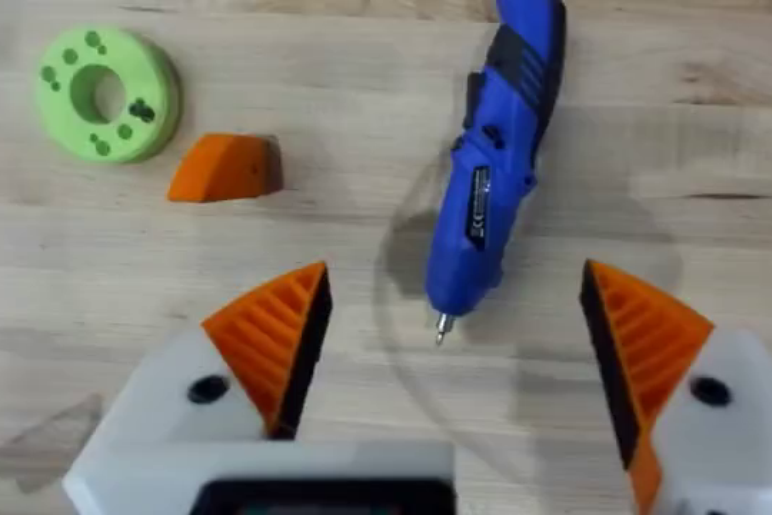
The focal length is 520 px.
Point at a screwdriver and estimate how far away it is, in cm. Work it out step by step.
Pixel: (489, 172)
Endpoints: (451, 159), (534, 180)
Apparent span = √((534 − 451)² + (180 − 159)²) = 86 px
Physical span ≈ 5.2 cm
Distance from the camera = focal length × physical span / apparent span = 520 × 5.2 / 86 = 31.4 cm
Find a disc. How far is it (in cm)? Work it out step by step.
Pixel: (107, 93)
Endpoints: (35, 95), (180, 95)
Apparent span = 180 − 35 = 145 px
Physical span ≈ 9.2 cm
Distance from the camera = focal length × physical span / apparent span = 520 × 9.2 / 145 = 33.0 cm
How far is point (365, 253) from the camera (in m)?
0.364
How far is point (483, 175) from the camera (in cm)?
31.1
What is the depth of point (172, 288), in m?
0.375
